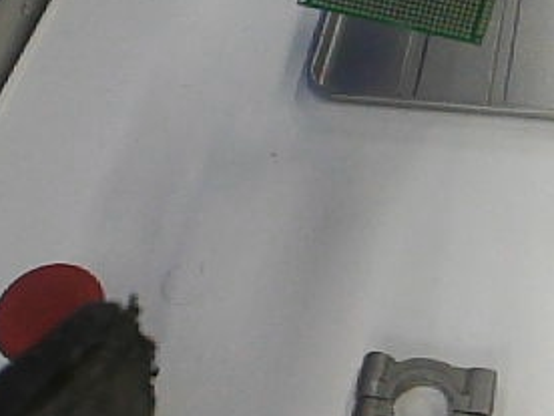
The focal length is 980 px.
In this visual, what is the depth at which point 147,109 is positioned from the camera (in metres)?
0.504

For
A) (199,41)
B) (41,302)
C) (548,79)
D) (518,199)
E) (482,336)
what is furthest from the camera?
(199,41)

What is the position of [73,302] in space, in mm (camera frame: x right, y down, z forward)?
(-70, 32, 358)

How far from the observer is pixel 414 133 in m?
0.466

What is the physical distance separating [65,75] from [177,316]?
163 mm

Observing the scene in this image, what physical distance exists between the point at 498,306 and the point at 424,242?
1.77 inches

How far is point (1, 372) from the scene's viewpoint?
3.75 inches

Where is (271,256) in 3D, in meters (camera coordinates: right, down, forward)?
(-0.002, 0.021, 0.442)

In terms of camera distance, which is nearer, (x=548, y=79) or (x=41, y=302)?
(x=41, y=302)

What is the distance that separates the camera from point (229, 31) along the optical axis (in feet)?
1.726

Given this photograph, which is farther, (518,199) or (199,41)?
(199,41)

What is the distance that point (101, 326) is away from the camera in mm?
103

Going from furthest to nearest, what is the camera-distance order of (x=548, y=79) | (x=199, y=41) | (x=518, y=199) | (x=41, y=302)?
(x=199, y=41) > (x=548, y=79) > (x=518, y=199) > (x=41, y=302)

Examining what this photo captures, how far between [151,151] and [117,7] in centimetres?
10.7

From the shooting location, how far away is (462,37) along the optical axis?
0.407 m

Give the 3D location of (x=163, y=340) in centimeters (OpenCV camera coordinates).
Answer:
(-4.7, 5.5, 42.9)

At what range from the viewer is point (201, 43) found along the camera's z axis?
52.4 centimetres

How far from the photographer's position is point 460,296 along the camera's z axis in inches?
16.27

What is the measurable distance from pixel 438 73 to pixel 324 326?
5.70 inches

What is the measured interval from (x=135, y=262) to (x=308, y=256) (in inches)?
3.05

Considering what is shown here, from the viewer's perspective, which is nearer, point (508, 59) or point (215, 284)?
point (215, 284)

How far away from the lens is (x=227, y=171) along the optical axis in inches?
18.63
